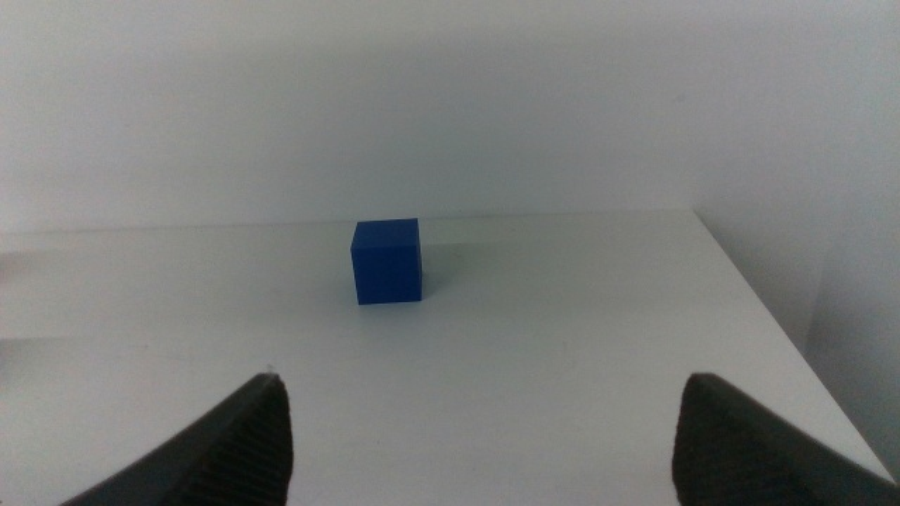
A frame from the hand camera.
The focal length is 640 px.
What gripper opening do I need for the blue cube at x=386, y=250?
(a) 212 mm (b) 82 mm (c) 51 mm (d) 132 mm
c
